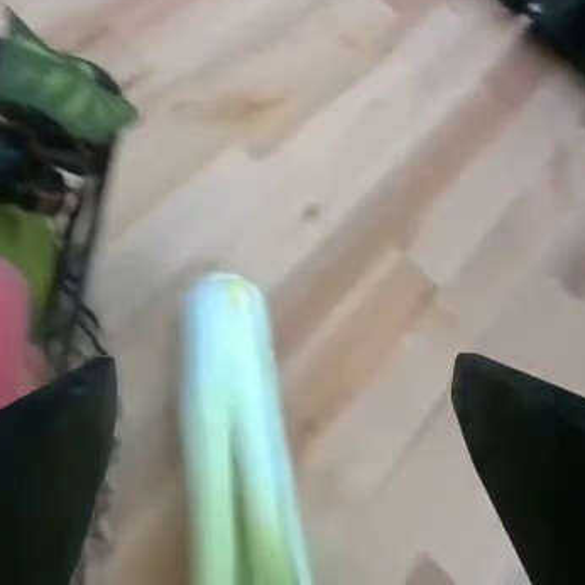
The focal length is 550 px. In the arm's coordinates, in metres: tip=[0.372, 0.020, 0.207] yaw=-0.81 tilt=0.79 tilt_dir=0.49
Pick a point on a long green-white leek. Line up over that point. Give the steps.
Long green-white leek: at (239, 467)
Going straight down, the gripper lands at: (154, 469)
Offset right in the picture ≈ 0.038 m
Offset up in the picture ≈ 0.000 m
Picture right, in the arm's axes = (cos(yaw), sin(yaw)) = (cos(-0.81), sin(-0.81)) = (0.689, -0.724)
Picture up, in the arm's axes = (-sin(yaw), cos(yaw)) = (0.724, 0.689)
Move = offset right × picture right + offset up × picture up = 0.038 × (0.689, -0.724) + 0.000 × (0.724, 0.689) = (0.026, -0.028) m
New position = tip + move = (0.372, 0.020) + (0.026, -0.028) = (0.398, -0.008) m
Distance to move = √(0.026² + (-0.028)²) = 0.038 m
Lined up before the move (within 0.02 m)? 0.038 ≥ 0.02, so no
